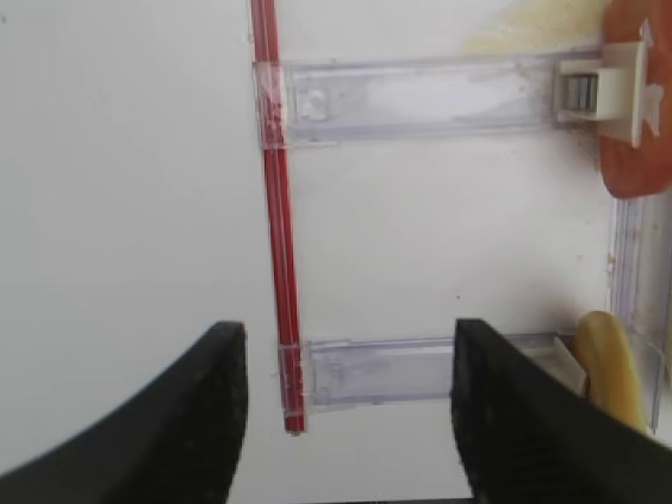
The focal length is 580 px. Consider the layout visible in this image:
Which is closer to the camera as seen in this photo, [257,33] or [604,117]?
[604,117]

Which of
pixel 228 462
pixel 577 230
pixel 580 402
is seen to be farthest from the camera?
pixel 577 230

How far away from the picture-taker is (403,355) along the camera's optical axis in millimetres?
304

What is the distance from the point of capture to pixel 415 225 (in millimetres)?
281

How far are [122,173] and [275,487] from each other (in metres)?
0.188

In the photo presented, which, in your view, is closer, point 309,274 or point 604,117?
point 604,117

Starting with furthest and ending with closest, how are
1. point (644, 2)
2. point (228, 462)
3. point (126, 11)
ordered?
1. point (126, 11)
2. point (644, 2)
3. point (228, 462)

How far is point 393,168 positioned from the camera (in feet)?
0.895

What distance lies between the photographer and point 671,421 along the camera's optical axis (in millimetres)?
313

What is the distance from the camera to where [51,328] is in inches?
11.87

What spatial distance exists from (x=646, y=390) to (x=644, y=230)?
0.085m

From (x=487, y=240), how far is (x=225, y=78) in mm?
145

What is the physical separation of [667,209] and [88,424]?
1.024ft

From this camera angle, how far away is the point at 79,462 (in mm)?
70

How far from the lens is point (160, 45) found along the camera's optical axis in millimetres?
257

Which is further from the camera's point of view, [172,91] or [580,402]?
[172,91]

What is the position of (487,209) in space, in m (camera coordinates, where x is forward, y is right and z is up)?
(0.278, 0.073, 0.021)

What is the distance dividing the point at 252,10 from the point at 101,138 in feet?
0.298

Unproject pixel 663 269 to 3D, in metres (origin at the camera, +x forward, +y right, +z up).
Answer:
(0.285, 0.160, -0.009)

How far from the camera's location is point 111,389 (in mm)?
312

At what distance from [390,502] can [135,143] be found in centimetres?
23.6

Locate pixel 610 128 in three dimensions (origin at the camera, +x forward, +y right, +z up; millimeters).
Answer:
(237, 113, 51)

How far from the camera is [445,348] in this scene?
0.302m
